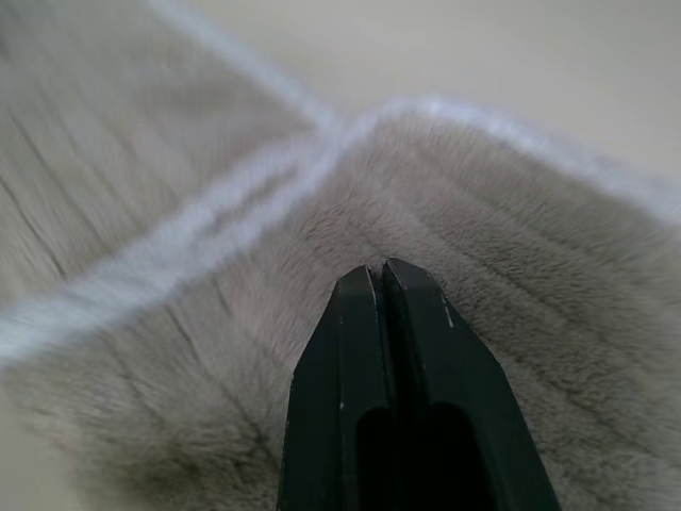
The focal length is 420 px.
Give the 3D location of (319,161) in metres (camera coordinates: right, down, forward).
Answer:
(-0.005, -0.027, 0.123)

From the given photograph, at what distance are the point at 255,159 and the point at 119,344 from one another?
6.6 centimetres

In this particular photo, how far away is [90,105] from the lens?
0.466 feet

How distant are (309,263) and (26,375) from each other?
0.06 m

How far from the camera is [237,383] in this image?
8.4 centimetres

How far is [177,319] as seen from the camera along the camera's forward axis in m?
0.09

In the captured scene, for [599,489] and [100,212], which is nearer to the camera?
[599,489]

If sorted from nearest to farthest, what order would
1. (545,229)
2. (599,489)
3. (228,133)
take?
(599,489) → (545,229) → (228,133)

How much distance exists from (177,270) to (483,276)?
7.1 centimetres

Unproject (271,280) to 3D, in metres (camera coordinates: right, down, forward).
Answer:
(-0.015, 0.006, 0.098)

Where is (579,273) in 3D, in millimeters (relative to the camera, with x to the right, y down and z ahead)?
(54, 4, 93)

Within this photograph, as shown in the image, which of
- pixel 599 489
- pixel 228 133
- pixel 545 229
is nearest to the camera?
pixel 599 489

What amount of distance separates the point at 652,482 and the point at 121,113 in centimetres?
16.8

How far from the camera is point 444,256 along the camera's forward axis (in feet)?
0.33

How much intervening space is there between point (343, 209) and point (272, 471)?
0.205 ft

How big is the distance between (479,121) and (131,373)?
0.11 meters

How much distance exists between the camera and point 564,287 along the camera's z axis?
0.299 feet

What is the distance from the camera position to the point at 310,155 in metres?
0.12

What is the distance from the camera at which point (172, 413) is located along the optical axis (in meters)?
0.08

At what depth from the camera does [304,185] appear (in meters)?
0.12

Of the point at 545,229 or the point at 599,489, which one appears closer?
the point at 599,489

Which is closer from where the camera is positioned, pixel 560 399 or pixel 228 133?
pixel 560 399

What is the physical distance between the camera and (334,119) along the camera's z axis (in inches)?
5.40
